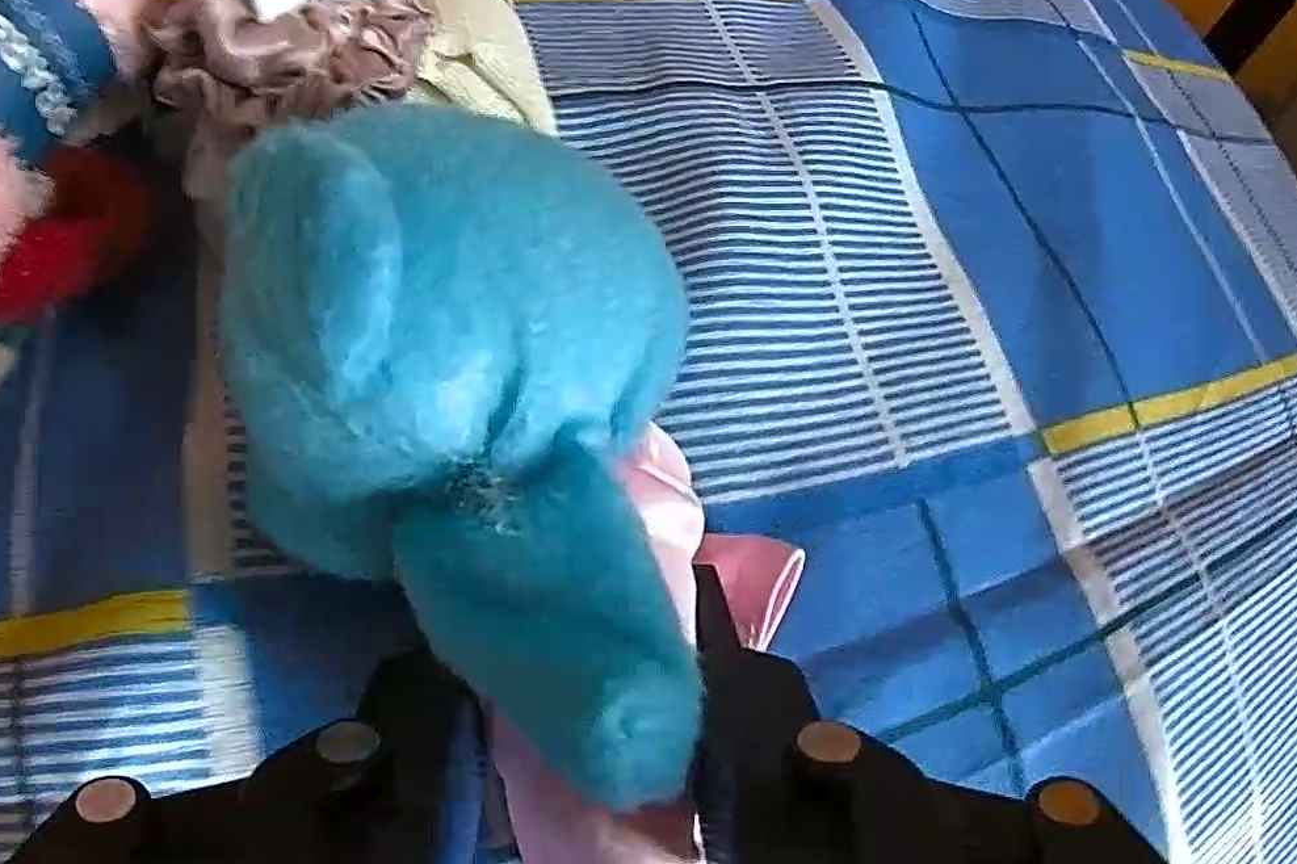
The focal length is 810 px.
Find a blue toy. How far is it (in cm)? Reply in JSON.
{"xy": [453, 313], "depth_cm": 8.6}
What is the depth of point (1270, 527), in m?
0.172
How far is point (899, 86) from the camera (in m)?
0.224
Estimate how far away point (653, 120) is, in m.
0.195
